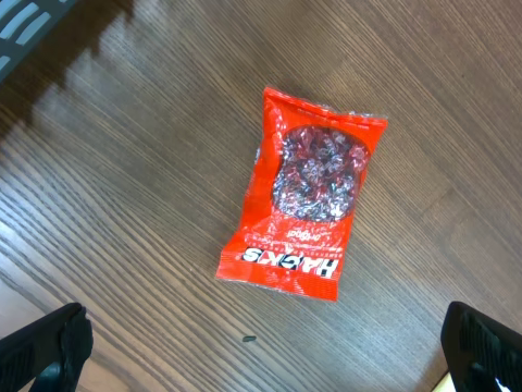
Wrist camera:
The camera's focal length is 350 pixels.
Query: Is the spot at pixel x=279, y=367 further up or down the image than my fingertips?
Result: down
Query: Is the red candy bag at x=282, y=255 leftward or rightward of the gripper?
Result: right
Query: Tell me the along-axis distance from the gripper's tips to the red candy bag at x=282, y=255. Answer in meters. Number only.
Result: 0.177
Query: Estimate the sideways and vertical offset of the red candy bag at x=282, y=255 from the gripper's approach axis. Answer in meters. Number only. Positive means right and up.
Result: 0.013, -0.104
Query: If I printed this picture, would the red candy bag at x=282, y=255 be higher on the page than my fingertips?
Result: yes
